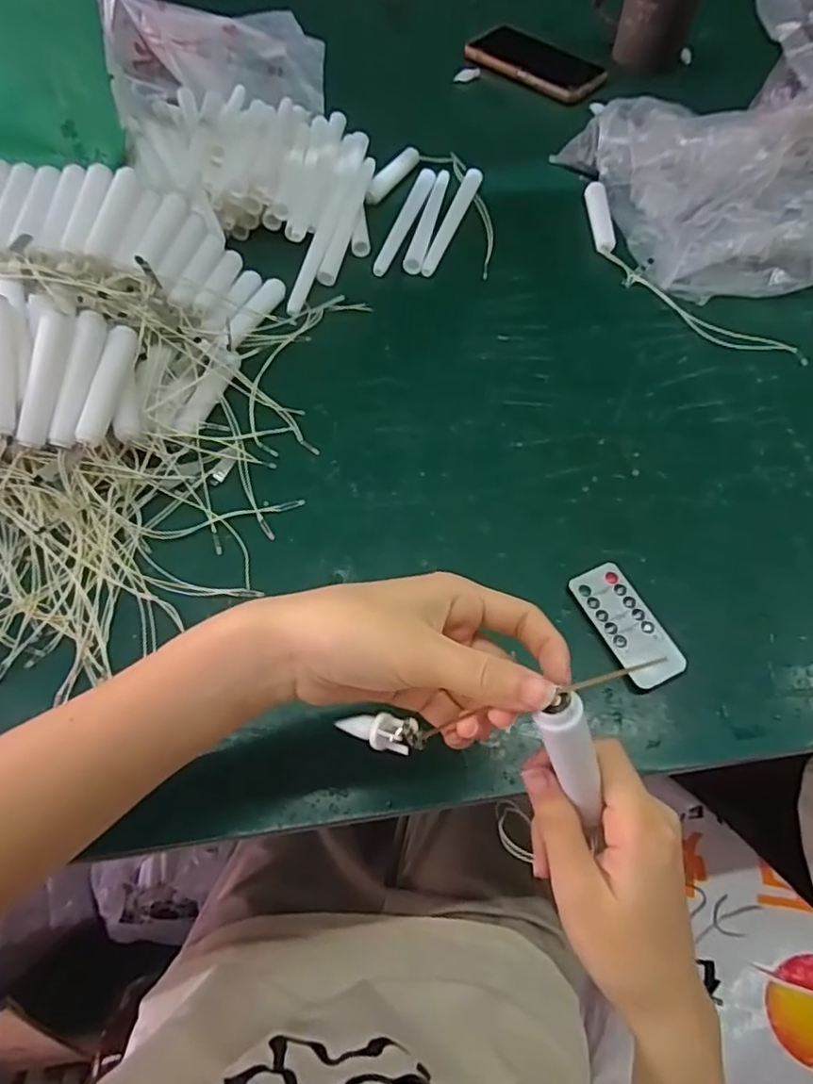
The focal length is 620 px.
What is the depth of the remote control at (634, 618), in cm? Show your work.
Opposite edges: (590, 570), (666, 682)
Real size parallel to the image plane ≈ 8.8 cm
Size in pixels = sqrt((666 - 590)^2 + (682 - 570)^2) = 135 px
Distance = focal length * real size / size in pixels = 620 * 8.8 / 135 = 40.4 cm
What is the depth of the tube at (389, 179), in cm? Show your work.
Opposite edges: (365, 200), (417, 150)
Real size parallel to the image plane ≈ 7.4 cm
Size in pixels = sqrt((417 - 365)^2 + (200 - 150)^2) = 72 px
Distance = focal length * real size / size in pixels = 620 * 7.4 / 72 = 63.7 cm
